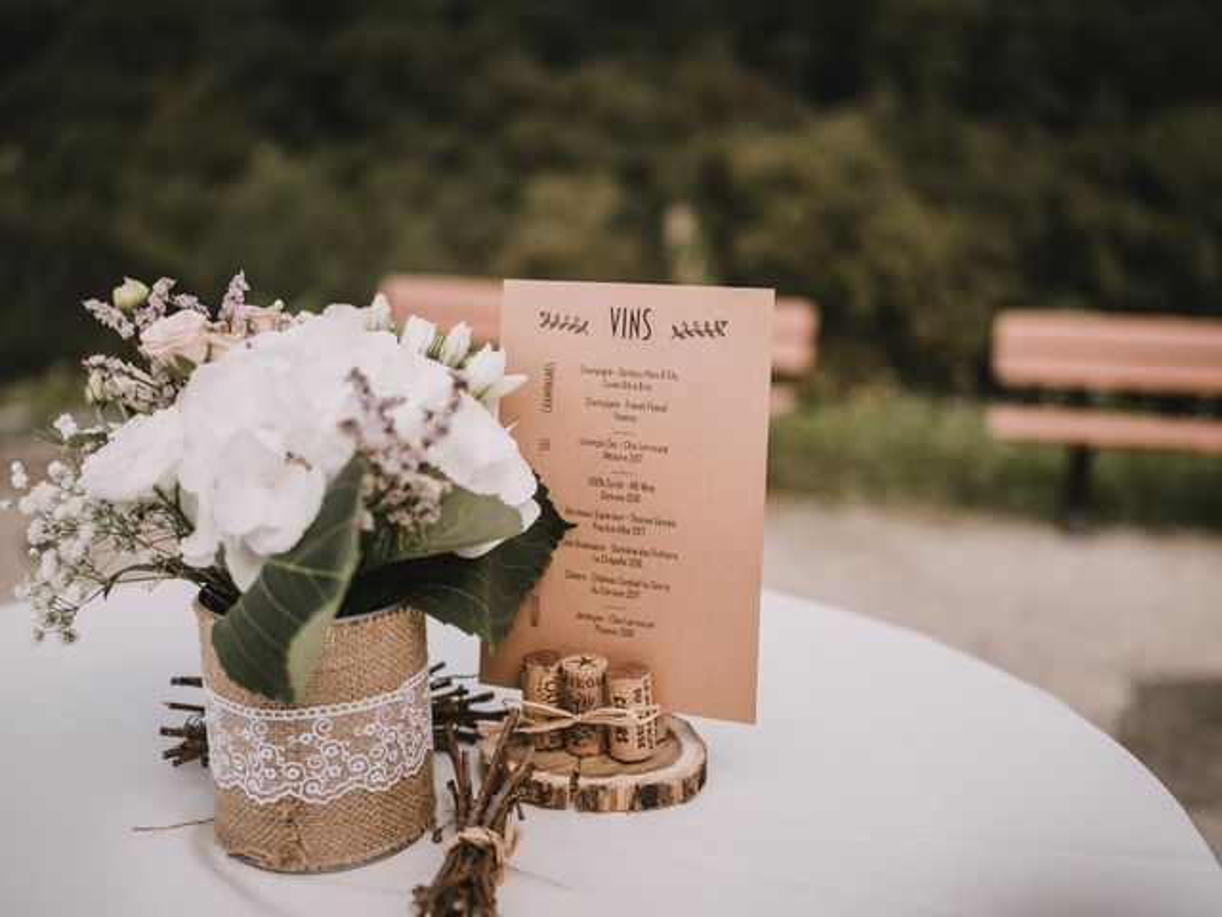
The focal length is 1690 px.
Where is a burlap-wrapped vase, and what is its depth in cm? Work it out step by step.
Location: (325, 749)
Endpoints: (243, 858), (422, 616)
Span in pixels = √((422 − 243)² + (858 − 616)²) = 301 px
Physical span ≈ 13.2 cm
Depth = focal length × physical span / span in pixels = 1690 × 13.2 / 301 = 74.1 cm
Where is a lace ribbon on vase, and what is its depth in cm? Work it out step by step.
Location: (319, 744)
Endpoints: (209, 757), (432, 732)
Span in pixels = √((432 − 209)² + (757 − 732)²) = 224 px
Physical span ≈ 9.7 cm
Depth = focal length × physical span / span in pixels = 1690 × 9.7 / 224 = 73.2 cm
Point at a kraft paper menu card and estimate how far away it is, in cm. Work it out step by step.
Location: (646, 480)
Endpoints: (627, 285), (669, 709)
Span in pixels = √((669 − 627)² + (709 − 285)²) = 426 px
Physical span ≈ 20.6 cm
Depth = focal length × physical span / span in pixels = 1690 × 20.6 / 426 = 81.7 cm
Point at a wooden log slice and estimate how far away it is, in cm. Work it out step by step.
Location: (611, 774)
Endpoints: (485, 765), (705, 770)
Span in pixels = √((705 − 485)² + (770 − 765)²) = 220 px
Physical span ≈ 10.4 cm
Depth = focal length × physical span / span in pixels = 1690 × 10.4 / 220 = 79.9 cm
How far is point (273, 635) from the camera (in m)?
0.68
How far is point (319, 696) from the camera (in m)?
0.72
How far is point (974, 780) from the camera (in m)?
0.83
